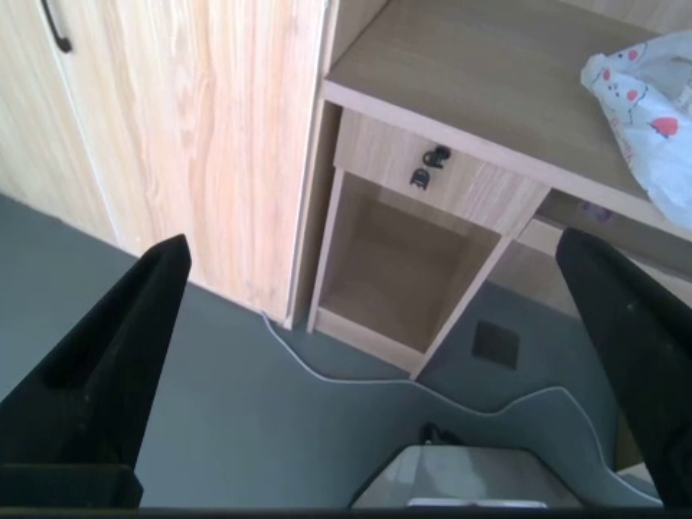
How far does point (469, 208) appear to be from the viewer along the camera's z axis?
67.3 centimetres

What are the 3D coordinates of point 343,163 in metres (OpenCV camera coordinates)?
(-0.005, -0.139, 0.693)

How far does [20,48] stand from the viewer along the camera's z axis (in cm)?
73.0

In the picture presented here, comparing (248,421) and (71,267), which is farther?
(71,267)

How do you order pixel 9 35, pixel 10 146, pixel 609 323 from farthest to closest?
pixel 10 146
pixel 9 35
pixel 609 323

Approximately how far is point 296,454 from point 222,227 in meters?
0.489

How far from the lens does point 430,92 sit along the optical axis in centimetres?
61.5

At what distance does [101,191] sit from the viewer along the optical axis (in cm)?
93.7

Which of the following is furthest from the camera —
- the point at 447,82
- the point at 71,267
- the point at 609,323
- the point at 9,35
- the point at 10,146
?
the point at 71,267

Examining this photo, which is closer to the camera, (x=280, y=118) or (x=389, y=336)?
(x=280, y=118)

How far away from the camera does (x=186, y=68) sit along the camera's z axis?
64.7 cm

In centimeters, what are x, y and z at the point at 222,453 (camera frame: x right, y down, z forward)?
(-25.2, 39.5, 93.8)

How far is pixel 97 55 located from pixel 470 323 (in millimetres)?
972

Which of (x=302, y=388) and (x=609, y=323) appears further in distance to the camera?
(x=302, y=388)

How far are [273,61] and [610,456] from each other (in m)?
1.066

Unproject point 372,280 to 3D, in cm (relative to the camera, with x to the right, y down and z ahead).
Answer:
(5.8, 5.0, 108.8)

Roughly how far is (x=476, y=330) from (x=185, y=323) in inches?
27.99

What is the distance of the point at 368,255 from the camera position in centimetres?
112.9

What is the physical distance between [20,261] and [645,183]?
4.147 feet

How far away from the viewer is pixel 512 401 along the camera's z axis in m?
1.097

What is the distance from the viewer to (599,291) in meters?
0.114

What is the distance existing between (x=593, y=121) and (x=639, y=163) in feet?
0.374

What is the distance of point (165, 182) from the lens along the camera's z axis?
33.10 inches
